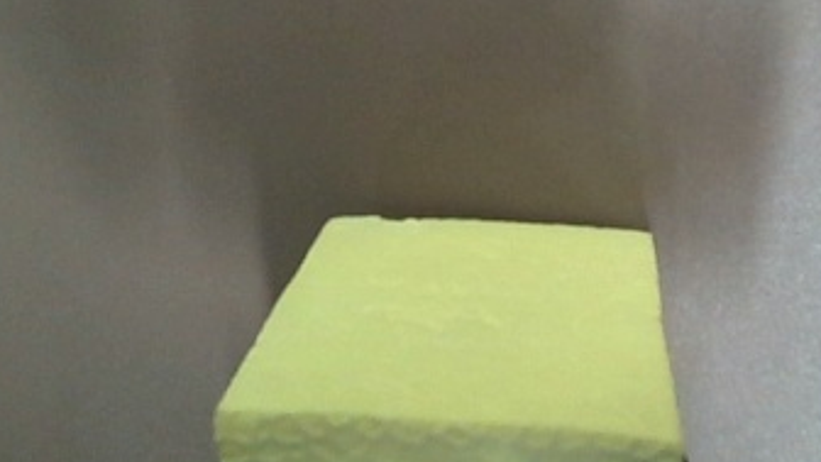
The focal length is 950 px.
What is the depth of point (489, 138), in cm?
17.0
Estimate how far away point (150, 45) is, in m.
0.17
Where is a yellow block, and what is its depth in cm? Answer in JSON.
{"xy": [453, 446], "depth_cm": 11.2}
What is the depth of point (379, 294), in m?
0.14
